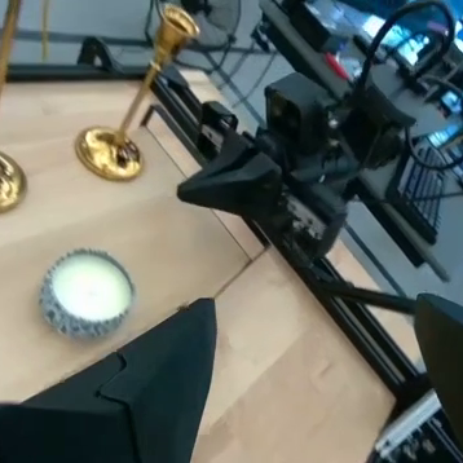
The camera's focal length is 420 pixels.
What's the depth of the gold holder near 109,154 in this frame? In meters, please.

I'd say 0.404 meters.

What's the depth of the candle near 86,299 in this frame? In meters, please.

I'd say 0.287 meters.

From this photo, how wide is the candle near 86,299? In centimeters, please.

5.9 centimeters wide.

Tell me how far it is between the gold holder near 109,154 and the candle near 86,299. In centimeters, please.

Roughly 17.2 centimeters in a straight line.

